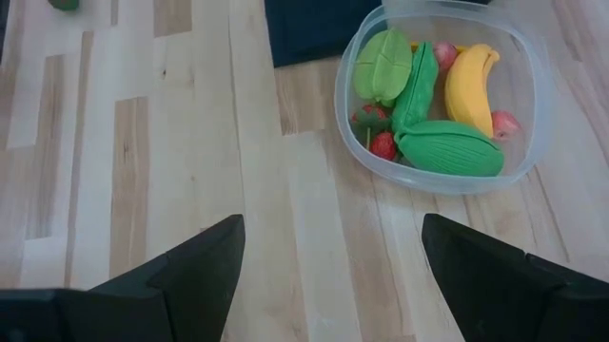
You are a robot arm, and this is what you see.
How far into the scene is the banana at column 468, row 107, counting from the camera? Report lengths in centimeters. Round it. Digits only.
27
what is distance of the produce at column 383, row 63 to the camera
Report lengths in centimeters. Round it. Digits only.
27
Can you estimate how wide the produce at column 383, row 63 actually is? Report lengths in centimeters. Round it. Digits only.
5
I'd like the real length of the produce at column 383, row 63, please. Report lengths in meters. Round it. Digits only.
0.07
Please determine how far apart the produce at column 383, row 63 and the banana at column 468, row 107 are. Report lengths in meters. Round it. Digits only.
0.08
